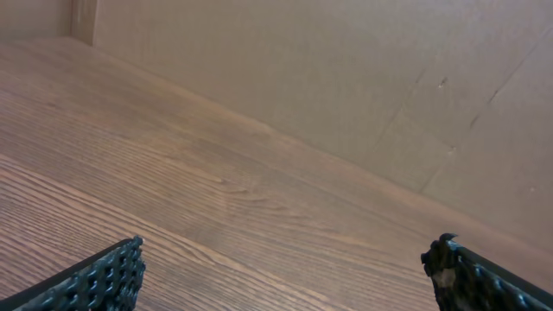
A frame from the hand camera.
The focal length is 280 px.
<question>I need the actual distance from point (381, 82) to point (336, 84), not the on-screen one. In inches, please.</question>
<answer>3.5 in</answer>
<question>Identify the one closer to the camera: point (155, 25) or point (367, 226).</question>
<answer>Point (367, 226)</answer>
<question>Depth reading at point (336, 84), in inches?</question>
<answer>22.7 in</answer>
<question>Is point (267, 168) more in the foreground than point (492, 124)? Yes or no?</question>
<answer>Yes</answer>
